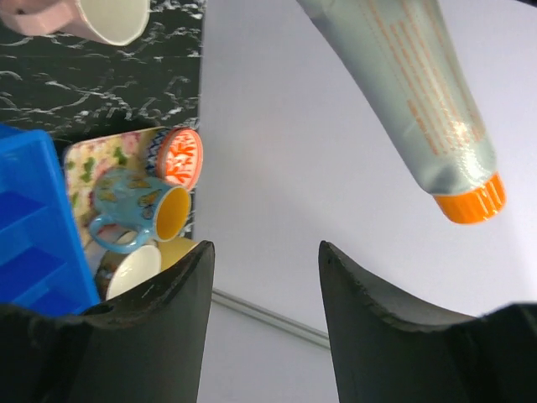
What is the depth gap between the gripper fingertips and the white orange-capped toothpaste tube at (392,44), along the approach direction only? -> 3.4 cm
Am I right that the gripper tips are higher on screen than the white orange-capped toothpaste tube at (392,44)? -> no
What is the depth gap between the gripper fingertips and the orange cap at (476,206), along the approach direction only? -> 1.0 cm
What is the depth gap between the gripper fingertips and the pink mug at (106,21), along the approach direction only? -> 22.6 cm
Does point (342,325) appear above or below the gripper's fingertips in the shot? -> below
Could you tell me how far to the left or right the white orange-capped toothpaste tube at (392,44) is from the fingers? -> 4.4 cm right
